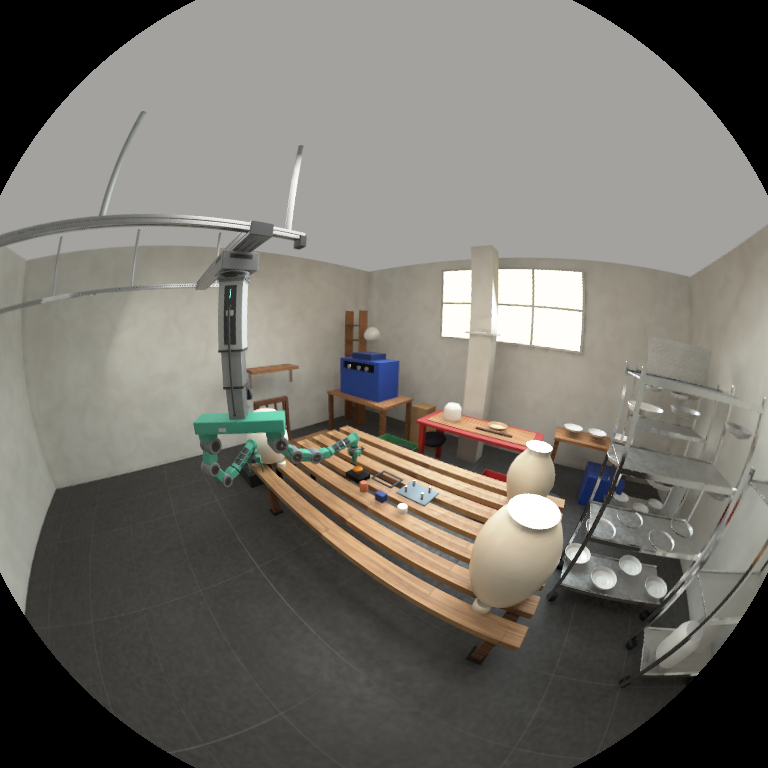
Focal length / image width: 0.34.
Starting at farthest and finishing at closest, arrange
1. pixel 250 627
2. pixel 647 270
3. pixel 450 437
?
pixel 450 437
pixel 647 270
pixel 250 627

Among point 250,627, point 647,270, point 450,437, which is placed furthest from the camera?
point 450,437

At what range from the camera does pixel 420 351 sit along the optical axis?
5024 millimetres

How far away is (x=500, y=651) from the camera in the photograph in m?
0.931

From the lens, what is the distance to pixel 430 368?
493.0 cm

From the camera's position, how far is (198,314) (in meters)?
3.083

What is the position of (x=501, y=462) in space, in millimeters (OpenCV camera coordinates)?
(1877, 1254, 3698)

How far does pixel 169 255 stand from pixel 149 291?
0.600 metres

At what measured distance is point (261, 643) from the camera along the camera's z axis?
95.8cm

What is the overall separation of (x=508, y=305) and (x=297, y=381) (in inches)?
156.88

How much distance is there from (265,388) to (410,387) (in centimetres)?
285.2

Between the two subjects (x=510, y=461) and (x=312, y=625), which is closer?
(x=312, y=625)

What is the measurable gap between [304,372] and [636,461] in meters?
4.964

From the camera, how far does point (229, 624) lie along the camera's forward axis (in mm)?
1027

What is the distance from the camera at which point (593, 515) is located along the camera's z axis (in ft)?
4.252

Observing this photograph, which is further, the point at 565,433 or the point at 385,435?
the point at 385,435

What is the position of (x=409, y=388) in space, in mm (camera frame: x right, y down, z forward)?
(529, 93, 5330)

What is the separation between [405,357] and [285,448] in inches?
158.76

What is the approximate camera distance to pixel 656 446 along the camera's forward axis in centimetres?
227.7

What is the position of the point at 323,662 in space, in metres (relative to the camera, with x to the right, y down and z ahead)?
(-0.387, 1.783, 0.916)

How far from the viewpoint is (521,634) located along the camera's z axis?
0.647 m

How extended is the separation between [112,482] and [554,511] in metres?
4.873

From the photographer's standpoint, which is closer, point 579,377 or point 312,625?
point 312,625
